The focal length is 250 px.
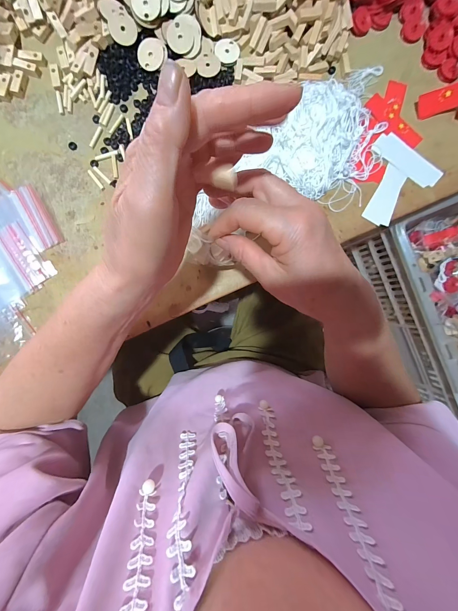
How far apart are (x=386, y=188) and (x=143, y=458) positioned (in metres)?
0.437

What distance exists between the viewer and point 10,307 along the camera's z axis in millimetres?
308

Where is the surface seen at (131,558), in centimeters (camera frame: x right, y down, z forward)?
(-6.6, 16.6, 16.3)

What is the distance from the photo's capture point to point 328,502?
195 mm

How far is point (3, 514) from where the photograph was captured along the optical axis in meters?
0.166

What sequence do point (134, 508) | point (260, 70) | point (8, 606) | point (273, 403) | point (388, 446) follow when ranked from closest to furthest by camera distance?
point (8, 606), point (134, 508), point (388, 446), point (273, 403), point (260, 70)

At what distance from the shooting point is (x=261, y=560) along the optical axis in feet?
0.514

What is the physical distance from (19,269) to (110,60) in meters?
0.297

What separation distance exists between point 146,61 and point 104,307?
0.357m

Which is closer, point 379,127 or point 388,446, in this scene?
point 388,446

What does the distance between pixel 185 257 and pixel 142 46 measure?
0.274 metres

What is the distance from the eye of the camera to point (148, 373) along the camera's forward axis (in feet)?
1.426

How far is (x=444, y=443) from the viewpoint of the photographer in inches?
9.81

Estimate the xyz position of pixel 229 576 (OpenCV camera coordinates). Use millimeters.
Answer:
(-1, 159, 149)

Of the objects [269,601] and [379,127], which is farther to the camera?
[379,127]

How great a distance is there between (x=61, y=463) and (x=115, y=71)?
466mm

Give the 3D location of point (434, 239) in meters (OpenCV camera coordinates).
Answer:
(0.390, -0.127, 0.514)

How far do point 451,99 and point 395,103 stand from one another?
6.7 centimetres

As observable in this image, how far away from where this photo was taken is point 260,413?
0.280m

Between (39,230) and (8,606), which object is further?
(39,230)

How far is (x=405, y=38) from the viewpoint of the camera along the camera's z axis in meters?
0.367

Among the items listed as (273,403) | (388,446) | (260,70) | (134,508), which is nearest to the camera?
(134,508)

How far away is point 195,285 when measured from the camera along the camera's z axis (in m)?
0.331
